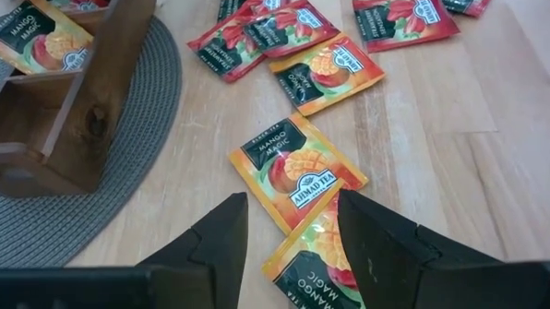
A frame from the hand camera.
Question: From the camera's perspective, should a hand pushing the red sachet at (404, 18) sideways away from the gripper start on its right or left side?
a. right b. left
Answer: b.

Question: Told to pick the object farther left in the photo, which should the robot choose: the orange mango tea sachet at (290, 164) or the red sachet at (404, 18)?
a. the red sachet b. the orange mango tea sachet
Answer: b.

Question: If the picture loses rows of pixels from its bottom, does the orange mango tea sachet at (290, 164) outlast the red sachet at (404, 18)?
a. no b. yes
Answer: a.

